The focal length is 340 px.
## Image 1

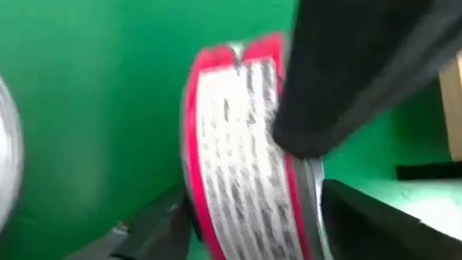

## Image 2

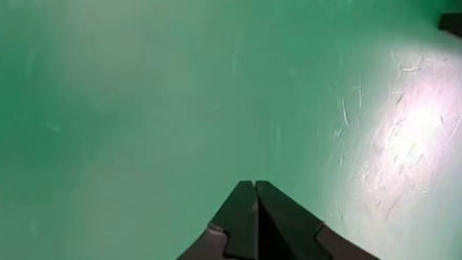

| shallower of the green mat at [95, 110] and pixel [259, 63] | the green mat at [95, 110] |
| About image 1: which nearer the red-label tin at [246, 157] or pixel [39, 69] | the red-label tin at [246, 157] |
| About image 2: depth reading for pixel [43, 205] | 13.6 cm |
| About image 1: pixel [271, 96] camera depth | 9.2 cm |
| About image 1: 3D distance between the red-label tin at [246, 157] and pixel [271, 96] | 1.8 cm |
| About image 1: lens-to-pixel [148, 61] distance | 15.2 cm |
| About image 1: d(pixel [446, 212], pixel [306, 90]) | 23.0 cm |
